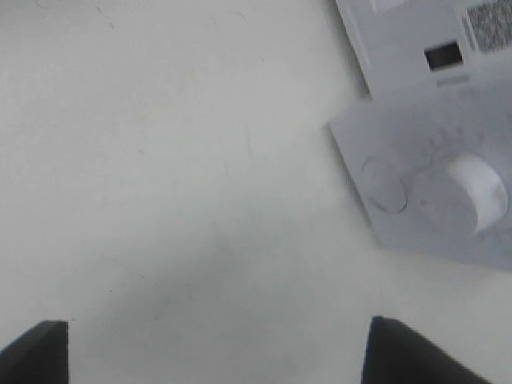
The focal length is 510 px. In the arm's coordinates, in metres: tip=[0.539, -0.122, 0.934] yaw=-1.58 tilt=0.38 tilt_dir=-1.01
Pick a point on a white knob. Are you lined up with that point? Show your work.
White knob: pixel (476, 194)
Spot straight below the gripper: (109, 228)
Error right in the picture ≈ 0.136 m
Error up in the picture ≈ 0.028 m
Picture right, in the arm's axes = (cos(yaw), sin(yaw)) = (cos(-1.58), sin(-1.58)) = (-0.009, -1.000)
Picture up, in the arm's axes = (-sin(yaw), cos(yaw)) = (1.000, -0.009)
Move = error right × picture right + error up × picture up = 0.136 × (-0.009, -1.000) + 0.028 × (1.000, -0.009) = (0.027, -0.136) m
Goal = tip + move = (0.539, -0.122) + (0.027, -0.136) = (0.566, -0.258) m
Distance to move = √(0.027² + (-0.136)²) = 0.139 m
Lined up (within 0.02 m)? 0.139 ≥ 0.02, so no
